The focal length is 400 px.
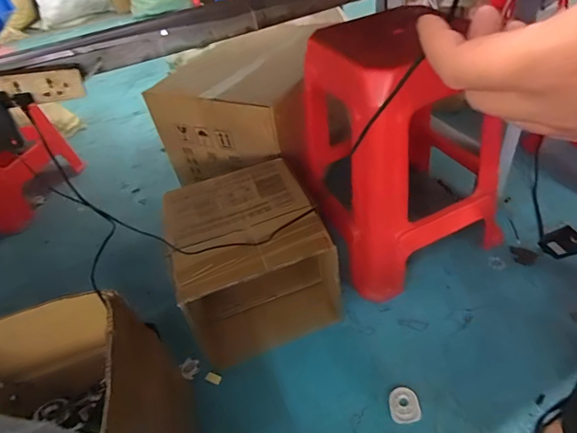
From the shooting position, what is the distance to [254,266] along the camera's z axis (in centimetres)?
66.6

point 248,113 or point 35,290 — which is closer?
point 248,113

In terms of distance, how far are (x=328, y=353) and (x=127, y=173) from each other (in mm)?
929

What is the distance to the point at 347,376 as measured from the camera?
2.423 feet

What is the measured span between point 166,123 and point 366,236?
0.59 meters

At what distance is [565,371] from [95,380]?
31.84 inches

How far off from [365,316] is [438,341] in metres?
0.15

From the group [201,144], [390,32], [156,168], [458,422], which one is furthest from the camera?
[156,168]

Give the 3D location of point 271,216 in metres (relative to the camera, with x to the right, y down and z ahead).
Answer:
(-0.030, 0.000, 0.756)

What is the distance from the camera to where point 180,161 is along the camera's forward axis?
112.6 cm

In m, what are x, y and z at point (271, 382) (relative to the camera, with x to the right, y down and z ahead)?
(-0.031, 0.310, 0.750)

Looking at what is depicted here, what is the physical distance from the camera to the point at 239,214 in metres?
0.78

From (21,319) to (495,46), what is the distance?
64.2 cm

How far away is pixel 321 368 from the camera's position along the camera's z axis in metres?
0.76

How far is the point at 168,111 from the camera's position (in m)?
0.99

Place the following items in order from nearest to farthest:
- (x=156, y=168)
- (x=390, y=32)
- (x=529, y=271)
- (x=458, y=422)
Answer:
1. (x=458, y=422)
2. (x=390, y=32)
3. (x=529, y=271)
4. (x=156, y=168)

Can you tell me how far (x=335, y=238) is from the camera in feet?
2.69

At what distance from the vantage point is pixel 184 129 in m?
1.01

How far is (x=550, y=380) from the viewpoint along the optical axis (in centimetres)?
65.3

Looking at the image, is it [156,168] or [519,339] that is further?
[156,168]

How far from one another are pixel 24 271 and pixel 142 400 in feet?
2.61

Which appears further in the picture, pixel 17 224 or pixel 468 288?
pixel 17 224

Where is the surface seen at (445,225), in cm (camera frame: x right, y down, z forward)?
(31.4, 1.9, 77.0)
